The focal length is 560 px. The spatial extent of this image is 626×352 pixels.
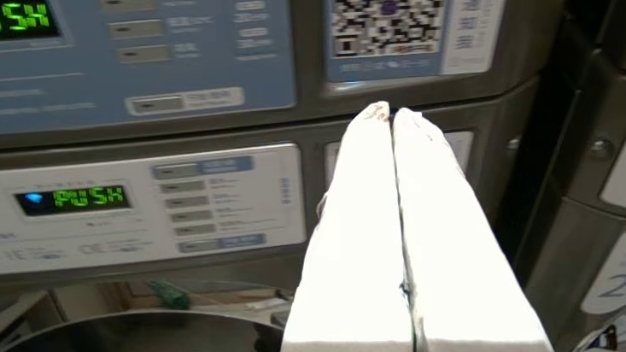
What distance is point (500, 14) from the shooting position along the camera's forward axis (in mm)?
308

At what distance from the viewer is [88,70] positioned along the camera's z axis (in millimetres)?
300

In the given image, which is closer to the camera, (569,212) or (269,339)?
(569,212)

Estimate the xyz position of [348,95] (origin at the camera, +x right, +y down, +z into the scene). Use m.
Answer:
(0.022, -0.048, 0.333)

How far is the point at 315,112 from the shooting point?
13.38 inches

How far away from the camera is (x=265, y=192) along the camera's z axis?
1.264ft

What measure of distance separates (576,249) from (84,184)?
41.3 cm

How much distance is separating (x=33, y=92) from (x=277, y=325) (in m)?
0.330

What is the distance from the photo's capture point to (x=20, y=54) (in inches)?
11.39

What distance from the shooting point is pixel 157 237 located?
1.330 feet

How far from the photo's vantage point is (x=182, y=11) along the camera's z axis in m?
0.280

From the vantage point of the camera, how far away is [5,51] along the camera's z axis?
0.945 ft

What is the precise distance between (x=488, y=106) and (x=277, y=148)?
140 millimetres

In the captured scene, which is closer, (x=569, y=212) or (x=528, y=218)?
(x=569, y=212)

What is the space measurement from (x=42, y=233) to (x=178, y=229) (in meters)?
0.091

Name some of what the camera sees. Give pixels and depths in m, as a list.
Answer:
- control panel [48,29]: 0.281 m

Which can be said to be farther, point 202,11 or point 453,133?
point 453,133

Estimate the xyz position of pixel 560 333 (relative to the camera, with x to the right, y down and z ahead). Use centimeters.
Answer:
(27.1, 17.2, 60.0)
